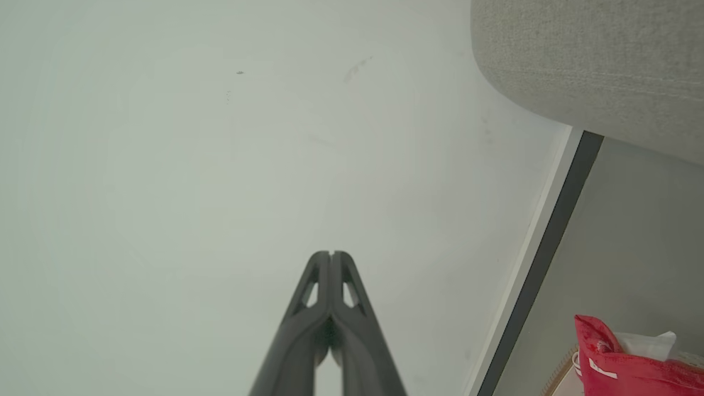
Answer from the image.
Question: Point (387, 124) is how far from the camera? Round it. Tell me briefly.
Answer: 56 cm or so.

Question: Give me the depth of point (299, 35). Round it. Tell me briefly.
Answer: Somewhere near 50 cm.

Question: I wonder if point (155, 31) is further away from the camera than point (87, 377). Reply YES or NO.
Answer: NO

